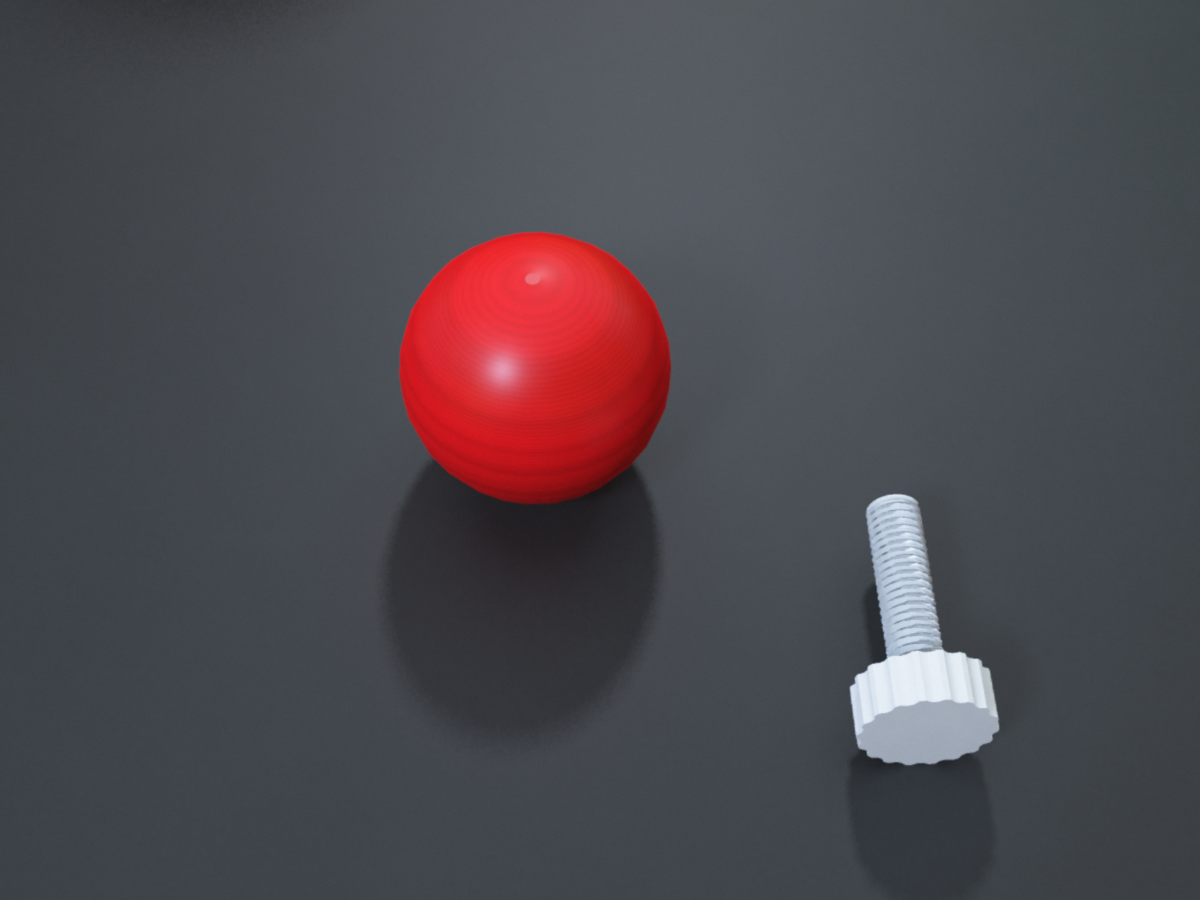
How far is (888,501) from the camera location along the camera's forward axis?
26.4cm

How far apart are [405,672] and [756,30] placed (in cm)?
14.8

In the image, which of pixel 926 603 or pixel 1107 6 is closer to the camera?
pixel 926 603

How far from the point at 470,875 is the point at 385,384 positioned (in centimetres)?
8.5

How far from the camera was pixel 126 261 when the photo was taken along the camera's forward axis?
0.307m

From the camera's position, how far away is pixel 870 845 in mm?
247

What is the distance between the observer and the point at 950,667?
0.242 metres

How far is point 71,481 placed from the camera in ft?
0.921

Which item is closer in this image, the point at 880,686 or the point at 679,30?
the point at 880,686

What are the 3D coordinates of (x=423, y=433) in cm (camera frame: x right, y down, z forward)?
(-2.5, -0.2, 26.2)

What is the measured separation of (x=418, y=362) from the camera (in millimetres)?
257

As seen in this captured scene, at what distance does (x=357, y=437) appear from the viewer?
0.286m

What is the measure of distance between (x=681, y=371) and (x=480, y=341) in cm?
5.3

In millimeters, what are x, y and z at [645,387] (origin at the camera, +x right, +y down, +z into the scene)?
(6, -9, 257)

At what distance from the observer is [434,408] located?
0.256 m

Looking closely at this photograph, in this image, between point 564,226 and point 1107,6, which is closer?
point 564,226

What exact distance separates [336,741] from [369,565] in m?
0.029
